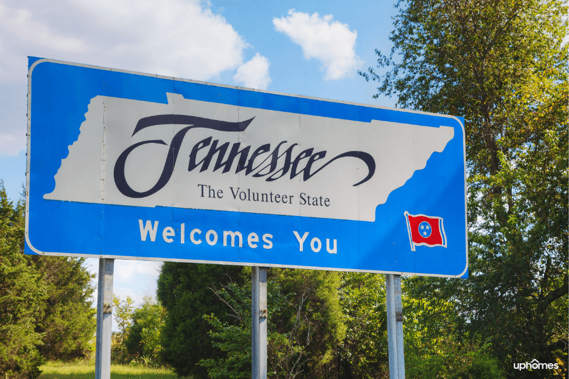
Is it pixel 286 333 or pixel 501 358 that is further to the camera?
pixel 286 333

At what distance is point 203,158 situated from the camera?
8219 millimetres

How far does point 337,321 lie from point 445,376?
6349mm

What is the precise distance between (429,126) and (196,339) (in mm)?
14090

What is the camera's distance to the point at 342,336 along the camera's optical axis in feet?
64.6

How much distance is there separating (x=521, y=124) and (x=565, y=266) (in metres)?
6.99

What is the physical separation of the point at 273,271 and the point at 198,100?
1281cm

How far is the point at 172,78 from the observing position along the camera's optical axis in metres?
8.29

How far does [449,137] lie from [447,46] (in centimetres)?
1230

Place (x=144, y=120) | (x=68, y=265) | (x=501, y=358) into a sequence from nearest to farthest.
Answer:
(x=144, y=120)
(x=501, y=358)
(x=68, y=265)

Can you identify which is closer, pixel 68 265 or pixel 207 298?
pixel 207 298

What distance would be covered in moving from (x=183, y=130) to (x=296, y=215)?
91.8 inches

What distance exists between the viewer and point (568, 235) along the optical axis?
15.3 metres

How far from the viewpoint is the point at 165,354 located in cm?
2100

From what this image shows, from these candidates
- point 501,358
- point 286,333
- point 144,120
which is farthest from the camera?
point 286,333

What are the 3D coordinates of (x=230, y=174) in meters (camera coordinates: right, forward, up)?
(-0.88, 8.33, 0.24)

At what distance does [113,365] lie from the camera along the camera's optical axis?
27.6 m

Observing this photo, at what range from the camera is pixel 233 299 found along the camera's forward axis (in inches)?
732

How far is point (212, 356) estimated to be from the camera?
1972 cm

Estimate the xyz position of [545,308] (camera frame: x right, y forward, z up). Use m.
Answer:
(7.85, 15.35, -3.59)

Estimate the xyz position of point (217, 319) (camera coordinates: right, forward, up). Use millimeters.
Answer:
(-2273, 17219, -4408)

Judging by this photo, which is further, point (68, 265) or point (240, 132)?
point (68, 265)

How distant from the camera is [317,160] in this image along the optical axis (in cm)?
899
